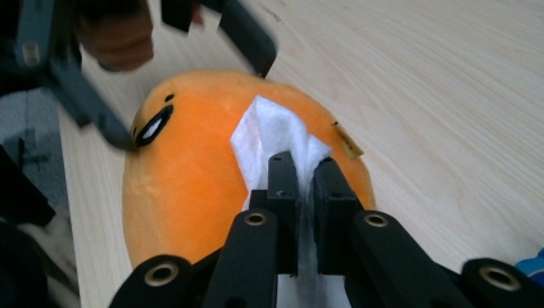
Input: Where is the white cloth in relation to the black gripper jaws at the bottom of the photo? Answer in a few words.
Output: Between the jaws
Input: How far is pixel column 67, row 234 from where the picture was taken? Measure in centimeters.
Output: 30.4 cm or so.
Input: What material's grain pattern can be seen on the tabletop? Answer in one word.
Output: Wood
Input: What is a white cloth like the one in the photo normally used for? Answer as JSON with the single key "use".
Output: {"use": "wiping things clean"}
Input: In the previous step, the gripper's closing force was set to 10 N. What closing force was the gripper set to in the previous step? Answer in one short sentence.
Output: The closing force was set to 10 N.
